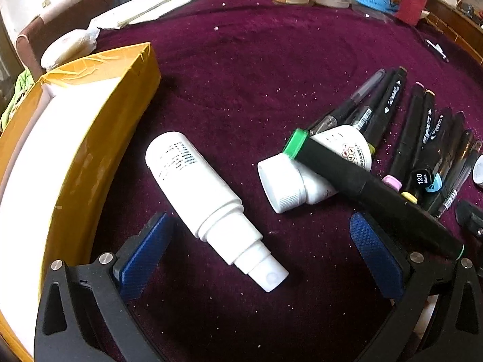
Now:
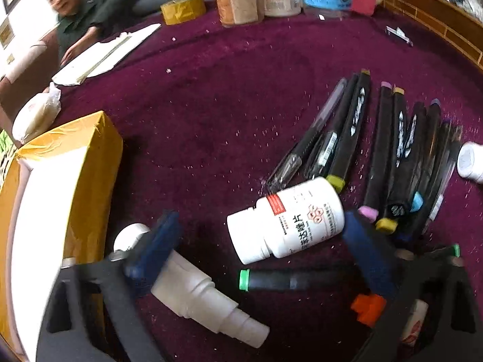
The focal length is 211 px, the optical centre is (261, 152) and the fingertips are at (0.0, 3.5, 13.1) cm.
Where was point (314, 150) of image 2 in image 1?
[349, 118]
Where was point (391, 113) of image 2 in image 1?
[422, 106]
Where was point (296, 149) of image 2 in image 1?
[333, 113]
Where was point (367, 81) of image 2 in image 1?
[403, 76]
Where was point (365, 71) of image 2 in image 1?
[403, 68]
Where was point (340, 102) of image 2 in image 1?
[377, 86]
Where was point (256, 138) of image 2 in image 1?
[295, 98]
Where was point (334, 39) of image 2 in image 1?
[377, 37]
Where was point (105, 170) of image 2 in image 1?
[139, 95]
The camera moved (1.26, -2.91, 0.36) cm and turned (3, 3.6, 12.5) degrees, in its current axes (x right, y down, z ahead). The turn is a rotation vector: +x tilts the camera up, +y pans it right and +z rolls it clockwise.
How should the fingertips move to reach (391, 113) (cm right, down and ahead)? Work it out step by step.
Same point in image 1: (422, 106)
Lens distortion: too large to triangulate
Estimated depth ≈ 15.5 cm
Right of the camera ≈ 11.3 cm
Down from the camera ≈ -3.4 cm
Offset = (right, down, depth) - fingertips = (11.3, -3.4, 15.5) - (0.0, 3.5, 13.1) = (11.3, -6.9, 2.4) cm
Would the fingertips close on that exact spot? no
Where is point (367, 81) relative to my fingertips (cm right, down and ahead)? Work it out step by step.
Same point in image 1: (403, 76)
Lens distortion: too large to triangulate
Estimated depth ≈ 18.3 cm
Right of the camera ≈ 10.7 cm
Down from the camera ≈ -7.1 cm
Offset = (right, down, depth) - fingertips = (10.7, -7.1, 18.3) - (0.0, 3.5, 13.1) = (10.7, -10.6, 5.2) cm
Would the fingertips close on that exact spot? no
